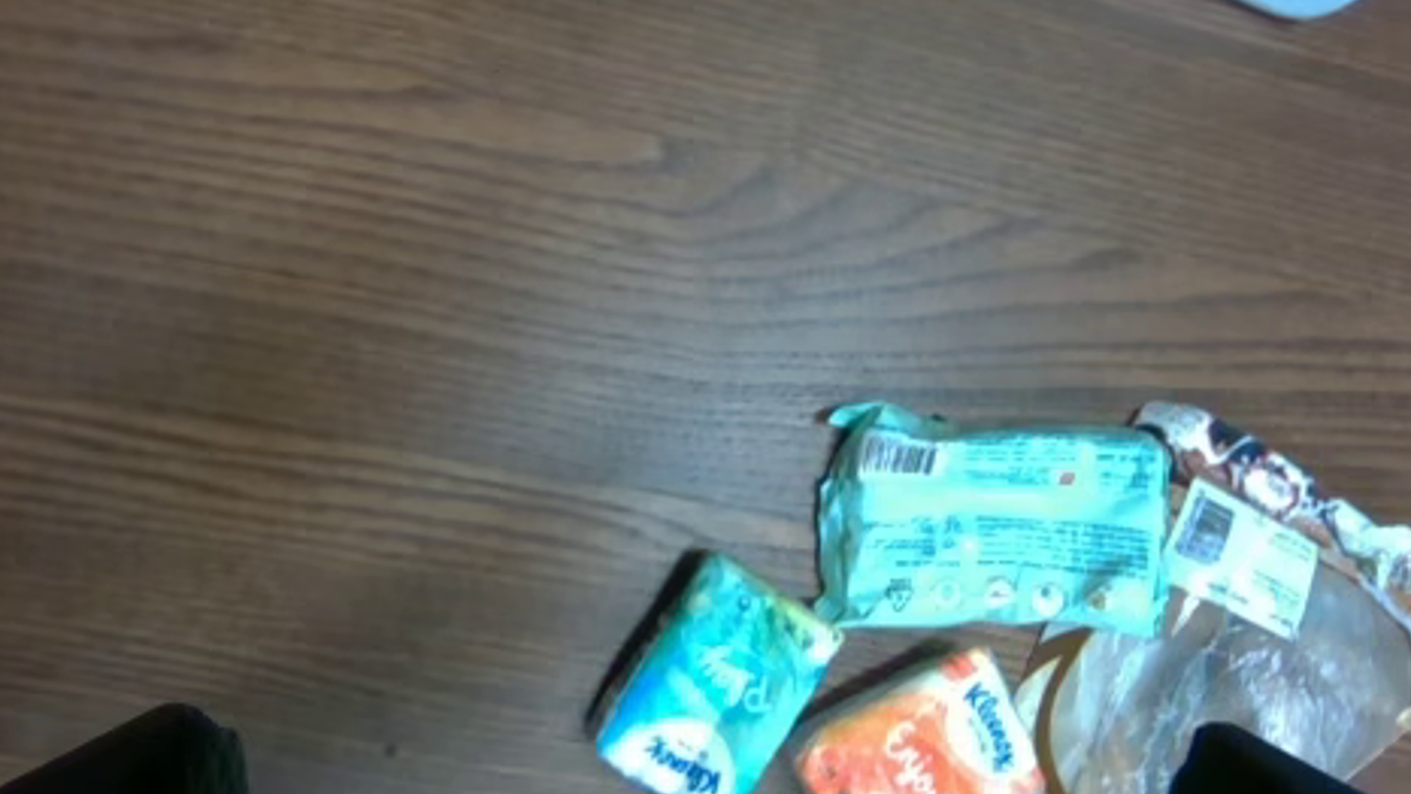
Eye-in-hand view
Need to know how long the pale green wipes packet @ [991, 525] is before moving on. Use centimeters.
12 cm
Can I get the width of the pale green wipes packet @ [991, 525], in centimeters?
6 cm
